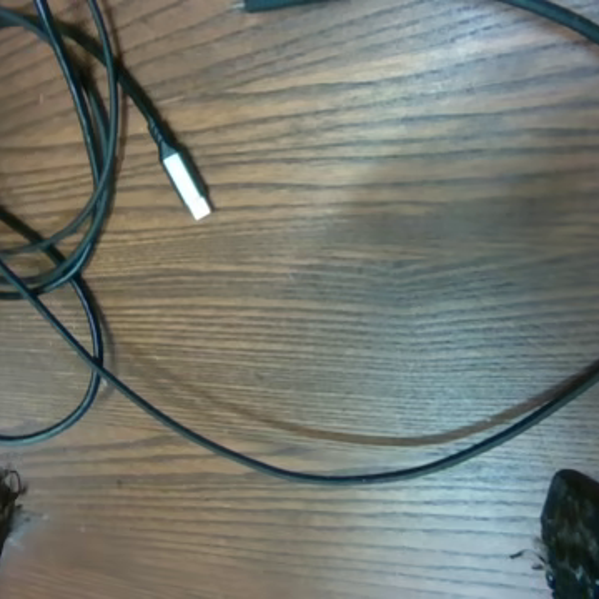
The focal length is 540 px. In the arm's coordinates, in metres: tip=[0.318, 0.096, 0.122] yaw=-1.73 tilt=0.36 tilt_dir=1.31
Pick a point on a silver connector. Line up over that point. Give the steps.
Silver connector: at (183, 182)
Spot straight below the gripper: (406, 267)
Gap right in the picture ≈ -0.093 m
Gap up in the picture ≈ 0.027 m
Picture right, in the arm's axes = (cos(yaw), sin(yaw)) = (cos(-1.73), sin(-1.73)) = (-0.159, -0.987)
Picture up, in the arm's axes = (-sin(yaw), cos(yaw)) = (0.987, -0.159)
Move = gap right · picture right + gap up · picture up = -0.093 · (-0.159, -0.987) + 0.027 · (0.987, -0.159) = (0.041, 0.087) m
Target = tip + move = (0.318, 0.096) + (0.041, 0.087) = (0.359, 0.183) m
Length of the move = √(0.041² + 0.087²) = 0.096 m
Lined up before the move (within 0.02 m)? 0.096 ≥ 0.02, so no
